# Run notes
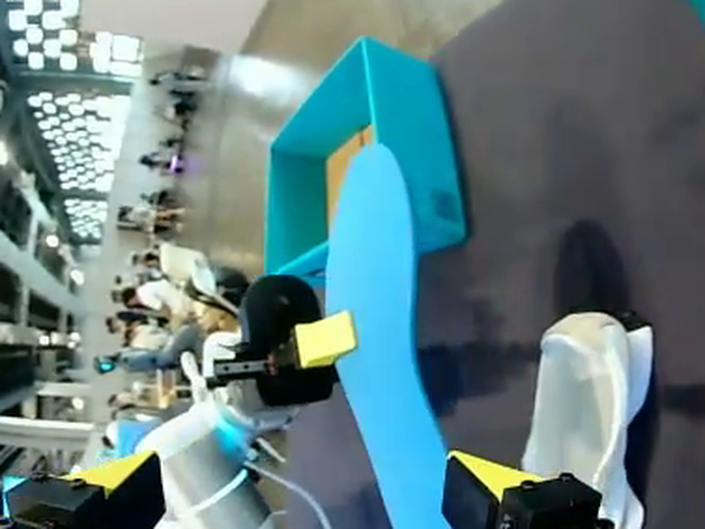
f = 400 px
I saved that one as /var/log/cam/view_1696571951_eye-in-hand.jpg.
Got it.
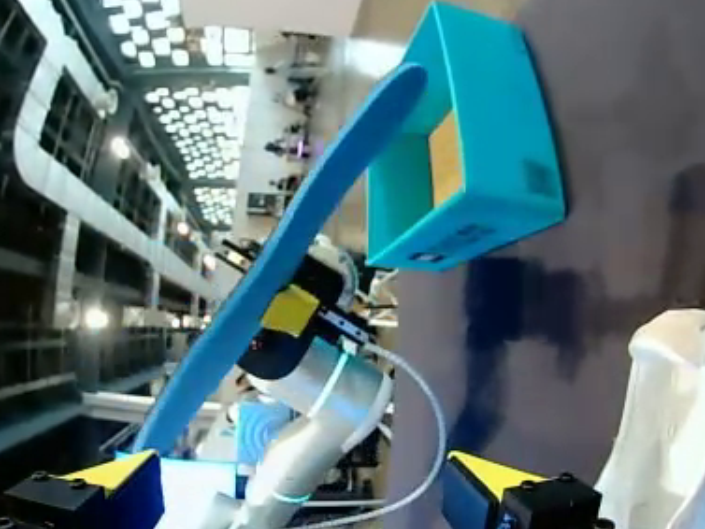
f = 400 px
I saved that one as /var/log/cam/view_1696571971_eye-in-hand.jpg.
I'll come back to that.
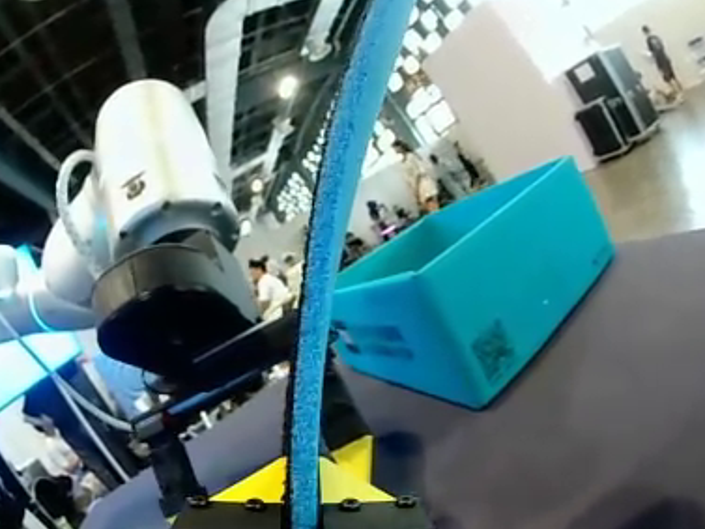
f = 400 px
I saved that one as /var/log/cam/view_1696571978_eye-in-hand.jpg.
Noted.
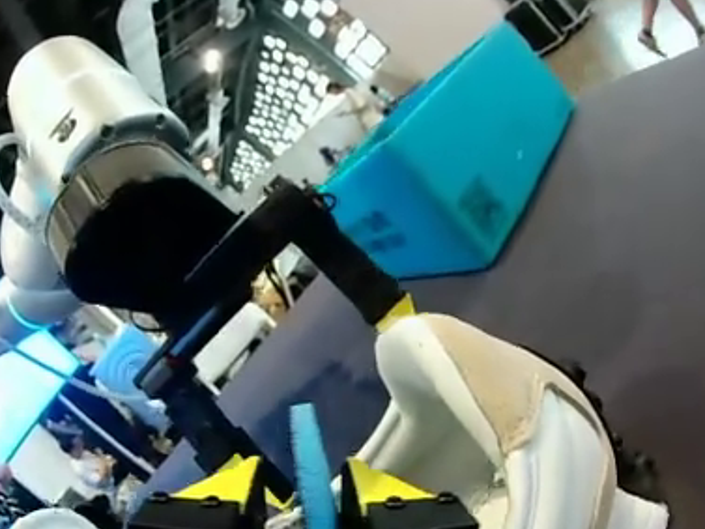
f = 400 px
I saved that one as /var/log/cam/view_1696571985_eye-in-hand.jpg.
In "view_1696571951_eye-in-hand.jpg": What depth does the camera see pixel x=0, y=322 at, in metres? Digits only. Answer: 5.04
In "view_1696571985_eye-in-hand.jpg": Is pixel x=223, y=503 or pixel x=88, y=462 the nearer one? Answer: pixel x=223, y=503
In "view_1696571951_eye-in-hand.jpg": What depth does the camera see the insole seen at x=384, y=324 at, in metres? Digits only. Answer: 0.20
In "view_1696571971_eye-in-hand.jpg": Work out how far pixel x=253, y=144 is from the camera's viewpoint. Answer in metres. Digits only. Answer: 7.27
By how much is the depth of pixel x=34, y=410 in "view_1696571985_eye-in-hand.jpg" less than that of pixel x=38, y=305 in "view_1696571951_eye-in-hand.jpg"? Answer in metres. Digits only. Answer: 4.53
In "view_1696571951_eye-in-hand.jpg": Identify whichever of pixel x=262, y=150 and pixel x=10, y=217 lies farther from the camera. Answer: pixel x=10, y=217
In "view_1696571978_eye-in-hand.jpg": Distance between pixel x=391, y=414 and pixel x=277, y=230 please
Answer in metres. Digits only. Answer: 7.26
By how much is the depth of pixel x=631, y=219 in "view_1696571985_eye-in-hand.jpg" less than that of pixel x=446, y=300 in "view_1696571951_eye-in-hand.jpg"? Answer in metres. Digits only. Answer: 0.30
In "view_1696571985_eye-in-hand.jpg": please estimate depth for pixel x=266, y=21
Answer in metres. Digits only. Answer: 6.64
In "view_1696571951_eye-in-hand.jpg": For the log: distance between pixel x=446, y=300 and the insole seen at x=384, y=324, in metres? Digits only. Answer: 0.34
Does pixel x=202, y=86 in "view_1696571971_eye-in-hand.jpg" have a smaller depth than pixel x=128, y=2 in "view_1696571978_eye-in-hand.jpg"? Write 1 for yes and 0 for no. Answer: 0
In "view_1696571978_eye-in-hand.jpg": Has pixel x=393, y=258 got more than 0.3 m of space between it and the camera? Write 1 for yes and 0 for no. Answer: 1
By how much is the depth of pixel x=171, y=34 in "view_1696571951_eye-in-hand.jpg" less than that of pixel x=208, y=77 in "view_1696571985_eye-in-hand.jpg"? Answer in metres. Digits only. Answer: 2.05
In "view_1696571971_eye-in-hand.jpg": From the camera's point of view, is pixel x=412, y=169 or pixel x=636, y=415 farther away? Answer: pixel x=412, y=169
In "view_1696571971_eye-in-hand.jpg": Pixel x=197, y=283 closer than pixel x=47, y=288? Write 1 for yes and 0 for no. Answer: 0
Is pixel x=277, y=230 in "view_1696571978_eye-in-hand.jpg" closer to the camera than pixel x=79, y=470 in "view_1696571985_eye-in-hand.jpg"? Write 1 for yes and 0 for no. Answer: 0
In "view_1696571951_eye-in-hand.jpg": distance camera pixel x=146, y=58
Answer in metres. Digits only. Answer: 5.59
